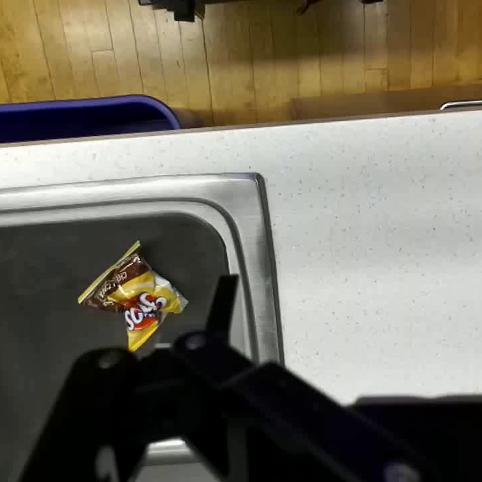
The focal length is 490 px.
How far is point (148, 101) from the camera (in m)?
0.82
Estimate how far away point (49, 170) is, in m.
0.48
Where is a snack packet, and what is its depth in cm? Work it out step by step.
Pixel: (131, 290)
Edge pixels: (106, 270), (158, 326)
Size in the image = √((158 - 106)² + (326 - 270)²) = 76 px
Real size ≈ 10.2 cm
Depth = focal length · real size / size in the image = 490 · 10.2 / 76 = 65.8 cm
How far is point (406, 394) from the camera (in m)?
0.58
